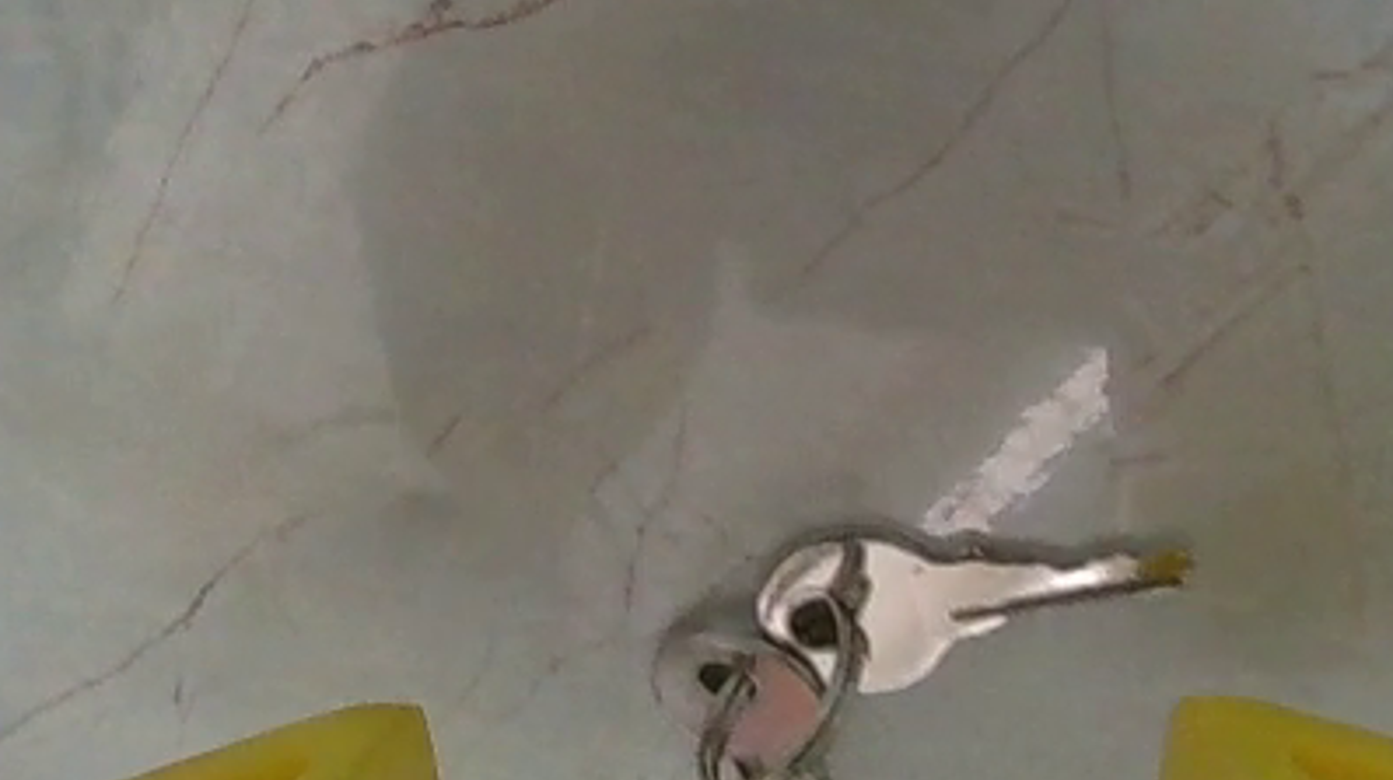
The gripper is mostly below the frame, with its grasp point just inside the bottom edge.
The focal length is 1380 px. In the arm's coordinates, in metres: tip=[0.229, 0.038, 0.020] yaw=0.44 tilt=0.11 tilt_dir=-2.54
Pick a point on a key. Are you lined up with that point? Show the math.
Key: at (981, 599)
Going straight down, the gripper lands at: (808, 649)
Gap right in the picture: about 0.013 m
Gap up in the picture: about 0.006 m
Picture right, in the arm's axes = (cos(yaw), sin(yaw)) = (cos(0.44), sin(0.44)) = (0.905, 0.426)
Picture up, in the arm's axes = (-sin(yaw), cos(yaw)) = (-0.426, 0.905)
Move = gap right * picture right + gap up * picture up = 0.013 * (0.905, 0.426) + 0.006 * (-0.426, 0.905) = (0.009, 0.011) m
Goal = tip + move = (0.229, 0.038) + (0.009, 0.011) = (0.238, 0.049) m
Distance to move = sqrt(0.009^2 + 0.011^2) = 0.014 m
Lined up (within 0.02 m)? 0.014 < 0.02, so yes
